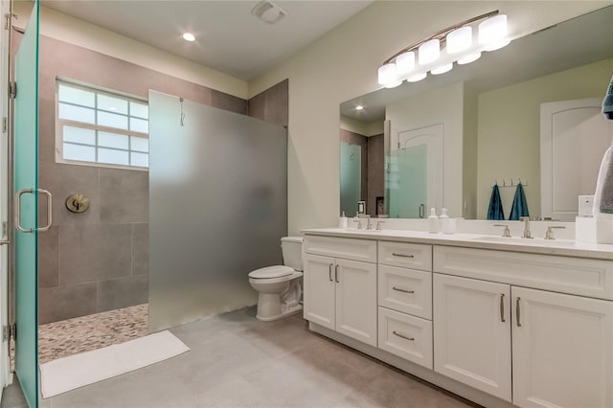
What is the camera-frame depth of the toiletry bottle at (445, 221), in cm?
191.2
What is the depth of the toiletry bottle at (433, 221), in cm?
195.5
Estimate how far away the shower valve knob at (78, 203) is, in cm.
261.1
